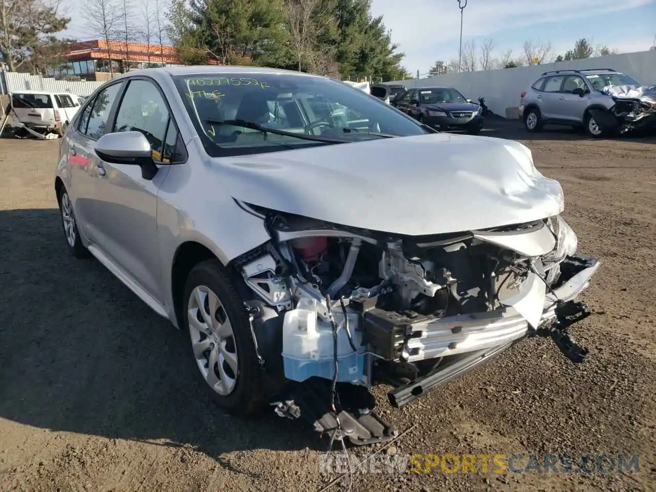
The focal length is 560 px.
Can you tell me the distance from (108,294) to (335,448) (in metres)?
2.83

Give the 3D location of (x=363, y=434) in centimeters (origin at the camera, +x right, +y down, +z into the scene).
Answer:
(16, 87, 257)

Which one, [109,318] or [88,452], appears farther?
[109,318]

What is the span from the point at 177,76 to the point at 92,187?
135 centimetres

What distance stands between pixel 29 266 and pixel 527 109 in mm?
16239

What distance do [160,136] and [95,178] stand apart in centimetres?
118

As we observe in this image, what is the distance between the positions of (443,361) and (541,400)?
848 mm

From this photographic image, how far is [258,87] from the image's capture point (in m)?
3.74

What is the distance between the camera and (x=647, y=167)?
33.8ft

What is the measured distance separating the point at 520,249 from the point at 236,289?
1.33 meters

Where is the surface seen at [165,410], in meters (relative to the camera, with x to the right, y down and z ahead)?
(-0.89, 0.90, 3.06)

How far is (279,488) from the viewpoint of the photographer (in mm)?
2465

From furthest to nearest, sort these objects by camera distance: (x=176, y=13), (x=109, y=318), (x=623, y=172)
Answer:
(x=176, y=13) → (x=623, y=172) → (x=109, y=318)

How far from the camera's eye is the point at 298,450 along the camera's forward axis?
2715mm

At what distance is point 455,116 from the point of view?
16719 millimetres

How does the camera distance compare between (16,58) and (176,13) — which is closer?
(176,13)

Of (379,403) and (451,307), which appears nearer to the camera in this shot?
(451,307)

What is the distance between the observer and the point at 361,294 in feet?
8.07

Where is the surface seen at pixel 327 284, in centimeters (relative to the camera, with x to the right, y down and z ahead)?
(0, 18, 262)

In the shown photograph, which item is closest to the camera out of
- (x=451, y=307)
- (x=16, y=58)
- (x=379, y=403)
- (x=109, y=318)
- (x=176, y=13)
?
(x=451, y=307)

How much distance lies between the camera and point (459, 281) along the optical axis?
259 centimetres

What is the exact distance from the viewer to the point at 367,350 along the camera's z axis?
2432mm

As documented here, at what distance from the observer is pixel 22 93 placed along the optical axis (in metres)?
20.6
